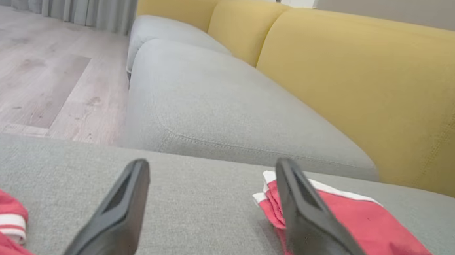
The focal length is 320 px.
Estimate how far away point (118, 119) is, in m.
1.353
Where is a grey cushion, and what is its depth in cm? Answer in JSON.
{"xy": [211, 111], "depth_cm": 68.3}
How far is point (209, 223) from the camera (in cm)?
29.0
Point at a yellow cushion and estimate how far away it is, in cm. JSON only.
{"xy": [435, 95], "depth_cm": 70.5}
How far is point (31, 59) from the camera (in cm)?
178.8
